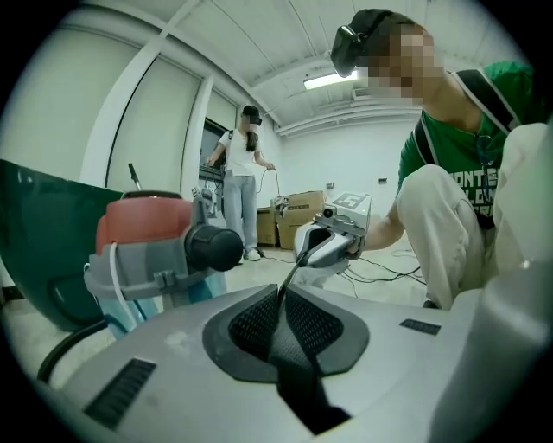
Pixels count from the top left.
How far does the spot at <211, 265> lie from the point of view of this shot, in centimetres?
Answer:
It's 13.6 centimetres away.
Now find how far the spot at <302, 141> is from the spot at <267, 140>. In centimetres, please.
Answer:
That's roughly 98.7 centimetres.
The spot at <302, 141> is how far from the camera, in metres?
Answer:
Around 2.926 metres.
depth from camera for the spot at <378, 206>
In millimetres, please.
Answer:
The depth is 2301 millimetres.
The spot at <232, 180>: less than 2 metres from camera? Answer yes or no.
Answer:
yes
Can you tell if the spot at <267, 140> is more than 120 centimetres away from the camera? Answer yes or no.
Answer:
yes
